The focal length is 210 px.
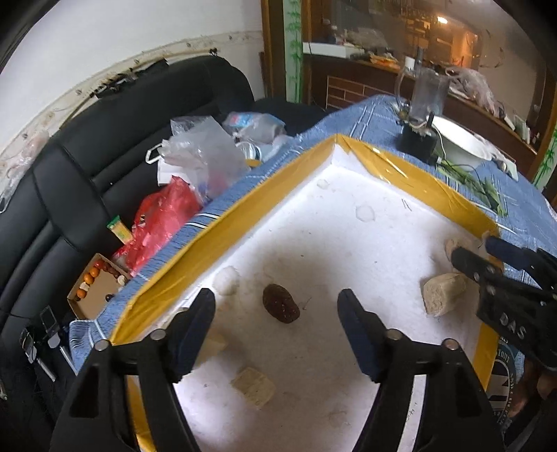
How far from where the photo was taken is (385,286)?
0.518ft

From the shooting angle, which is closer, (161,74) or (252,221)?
(252,221)

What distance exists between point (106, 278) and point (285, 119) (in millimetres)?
921

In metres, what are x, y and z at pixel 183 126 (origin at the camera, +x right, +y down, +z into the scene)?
(-0.273, -0.320, 0.534)

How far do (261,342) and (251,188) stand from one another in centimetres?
15.5

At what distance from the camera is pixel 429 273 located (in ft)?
0.531

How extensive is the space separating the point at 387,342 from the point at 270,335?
9.0cm

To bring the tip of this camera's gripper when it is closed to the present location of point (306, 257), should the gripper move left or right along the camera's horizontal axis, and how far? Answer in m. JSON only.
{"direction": "right", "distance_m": 0.025}

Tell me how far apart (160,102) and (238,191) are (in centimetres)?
73.6

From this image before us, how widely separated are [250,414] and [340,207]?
0.651 feet

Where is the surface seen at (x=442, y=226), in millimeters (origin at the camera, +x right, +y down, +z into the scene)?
(191, -10, 193)

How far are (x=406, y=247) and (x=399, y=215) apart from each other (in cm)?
4.2

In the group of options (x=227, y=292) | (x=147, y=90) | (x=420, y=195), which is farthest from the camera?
(x=147, y=90)

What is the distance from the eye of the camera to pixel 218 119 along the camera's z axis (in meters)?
0.797

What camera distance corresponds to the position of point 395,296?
0.501 ft

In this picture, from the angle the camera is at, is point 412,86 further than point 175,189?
Yes

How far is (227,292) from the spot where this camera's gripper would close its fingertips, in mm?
47

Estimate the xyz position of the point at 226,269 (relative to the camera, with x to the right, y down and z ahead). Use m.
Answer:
(-0.041, 0.027, 0.168)

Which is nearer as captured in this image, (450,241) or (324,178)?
(450,241)

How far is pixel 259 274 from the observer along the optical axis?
16.7cm

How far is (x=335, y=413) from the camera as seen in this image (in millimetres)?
102

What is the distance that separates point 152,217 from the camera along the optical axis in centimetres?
44.0

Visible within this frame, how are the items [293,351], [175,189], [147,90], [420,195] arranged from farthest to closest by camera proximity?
[147,90] > [175,189] > [420,195] > [293,351]

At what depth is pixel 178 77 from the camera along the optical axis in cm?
63.5

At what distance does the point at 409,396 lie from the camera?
41mm

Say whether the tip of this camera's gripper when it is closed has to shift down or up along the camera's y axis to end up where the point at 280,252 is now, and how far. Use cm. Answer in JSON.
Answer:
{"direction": "up", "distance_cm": 2.1}

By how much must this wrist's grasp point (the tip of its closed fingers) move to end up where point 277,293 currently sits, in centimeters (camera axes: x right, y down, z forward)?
(0.1, 0.5, 1.3)
